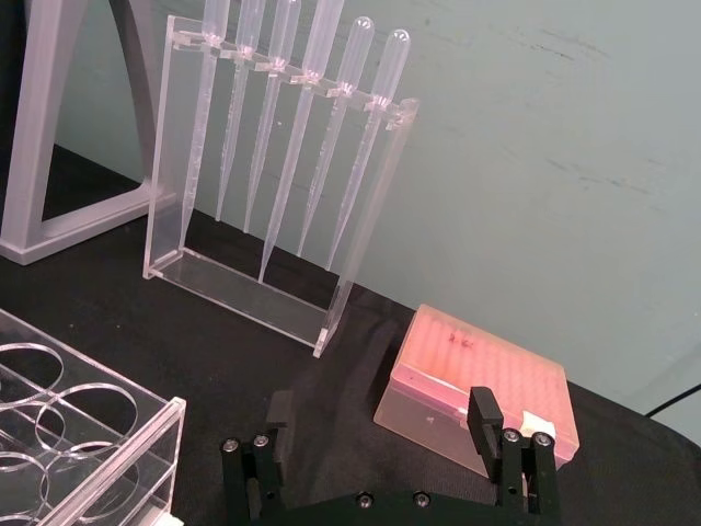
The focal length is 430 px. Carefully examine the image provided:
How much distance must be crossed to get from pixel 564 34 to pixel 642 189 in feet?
0.75

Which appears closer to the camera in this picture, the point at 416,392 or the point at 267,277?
the point at 416,392

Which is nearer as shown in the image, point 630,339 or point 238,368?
point 238,368

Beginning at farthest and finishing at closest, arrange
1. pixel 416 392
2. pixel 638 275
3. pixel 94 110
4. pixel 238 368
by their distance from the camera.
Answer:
pixel 94 110
pixel 638 275
pixel 238 368
pixel 416 392

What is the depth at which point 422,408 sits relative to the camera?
269mm

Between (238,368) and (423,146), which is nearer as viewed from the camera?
(238,368)

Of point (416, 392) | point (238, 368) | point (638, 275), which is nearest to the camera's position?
point (416, 392)

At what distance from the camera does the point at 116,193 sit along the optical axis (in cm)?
44.1

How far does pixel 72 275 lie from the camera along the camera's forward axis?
316mm

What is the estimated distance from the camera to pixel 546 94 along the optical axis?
0.57 metres

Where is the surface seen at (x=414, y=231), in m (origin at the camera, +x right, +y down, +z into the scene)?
(0.107, -0.053, 0.713)

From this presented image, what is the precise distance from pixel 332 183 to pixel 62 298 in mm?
495

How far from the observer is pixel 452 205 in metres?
0.67

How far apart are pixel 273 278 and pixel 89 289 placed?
0.15m

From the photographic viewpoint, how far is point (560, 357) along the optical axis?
2.378 feet

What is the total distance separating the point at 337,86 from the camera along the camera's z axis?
0.851ft

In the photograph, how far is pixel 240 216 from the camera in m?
0.83

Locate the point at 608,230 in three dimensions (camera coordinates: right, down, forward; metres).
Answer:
(0.371, -0.047, 0.614)

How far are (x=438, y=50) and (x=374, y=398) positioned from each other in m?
0.49

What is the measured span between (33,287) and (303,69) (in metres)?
0.23

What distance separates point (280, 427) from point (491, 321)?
65.6 centimetres

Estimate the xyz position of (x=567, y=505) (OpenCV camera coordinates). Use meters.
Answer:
(0.145, 0.161, 0.283)

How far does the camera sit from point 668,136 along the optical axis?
54.4 cm
